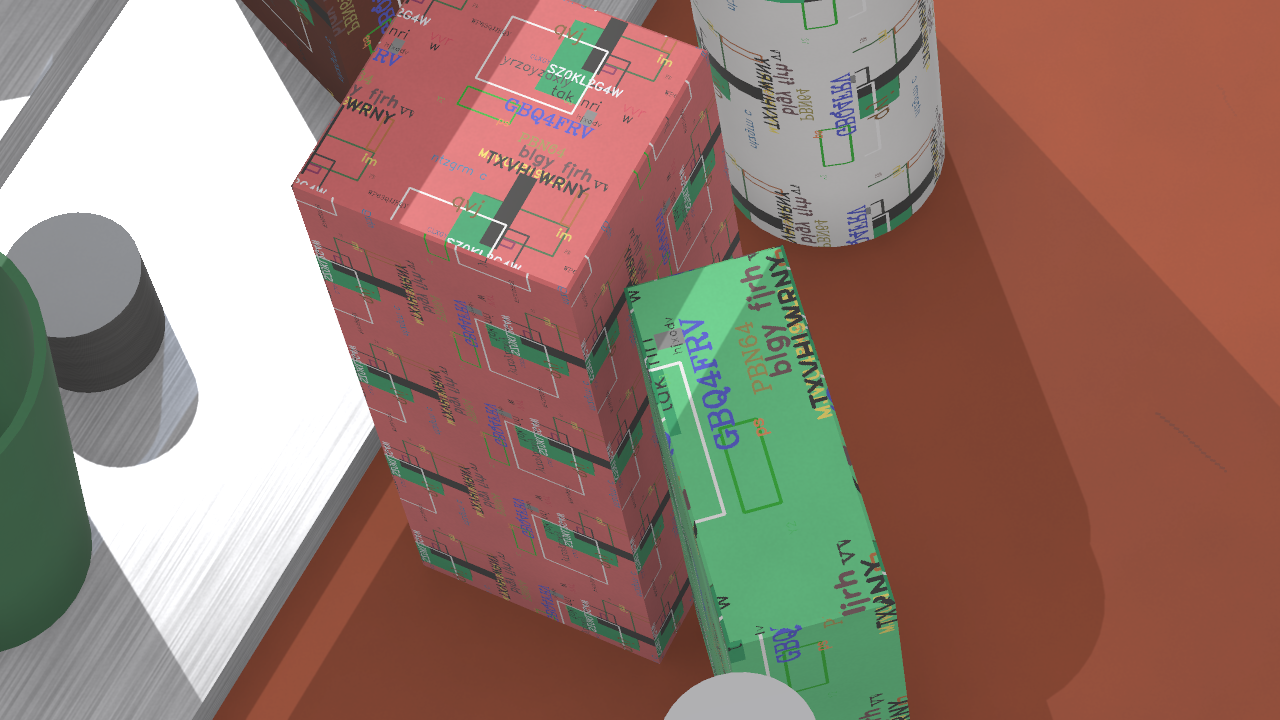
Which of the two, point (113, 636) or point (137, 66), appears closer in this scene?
point (113, 636)

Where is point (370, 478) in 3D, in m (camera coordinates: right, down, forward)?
(-0.074, 0.032, 1.134)

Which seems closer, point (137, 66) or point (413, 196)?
point (413, 196)

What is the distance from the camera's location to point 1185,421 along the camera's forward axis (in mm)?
1115

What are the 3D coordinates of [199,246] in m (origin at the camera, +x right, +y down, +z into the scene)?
(-0.123, -0.032, 1.162)

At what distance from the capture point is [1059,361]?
3.702ft

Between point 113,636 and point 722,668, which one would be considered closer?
point 722,668

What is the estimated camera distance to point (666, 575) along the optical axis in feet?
3.520

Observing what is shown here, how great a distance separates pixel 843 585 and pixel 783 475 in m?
0.031

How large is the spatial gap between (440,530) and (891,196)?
0.513 ft

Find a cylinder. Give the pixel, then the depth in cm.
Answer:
(91, 299), 112.1 cm

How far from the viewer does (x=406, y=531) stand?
1125 millimetres

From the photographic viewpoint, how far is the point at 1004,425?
1121mm

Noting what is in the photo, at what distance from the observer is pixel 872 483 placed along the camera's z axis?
1.117 metres

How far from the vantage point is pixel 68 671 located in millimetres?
1102

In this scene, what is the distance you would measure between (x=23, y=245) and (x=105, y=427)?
0.055 meters

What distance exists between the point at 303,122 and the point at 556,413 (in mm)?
222

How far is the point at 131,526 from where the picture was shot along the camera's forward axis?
1.121 meters
